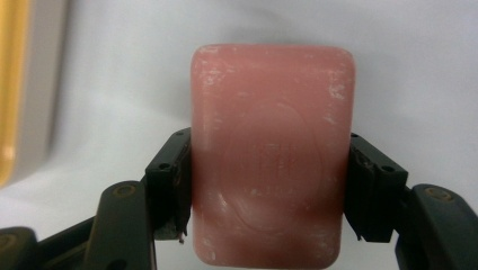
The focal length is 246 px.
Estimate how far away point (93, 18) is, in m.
0.126
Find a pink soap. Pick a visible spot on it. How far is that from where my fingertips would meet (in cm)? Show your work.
Where the fingertips would meet: at (258, 148), depth ≈ 11.2 cm
Pink soap: at (271, 152), depth ≈ 6.9 cm
Forward = object depth − fingertip depth = 6.9 − 11.2 = -4.3 cm
Right of the fingertips ≈ 0.0 cm
Down from the fingertips ≈ -0.2 cm
Distance = √(forward² + right² + down²) = √((-4.3)² + 0.0² + (-0.2)²) = 4.3 cm
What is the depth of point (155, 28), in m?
0.127
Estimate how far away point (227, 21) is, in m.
0.126
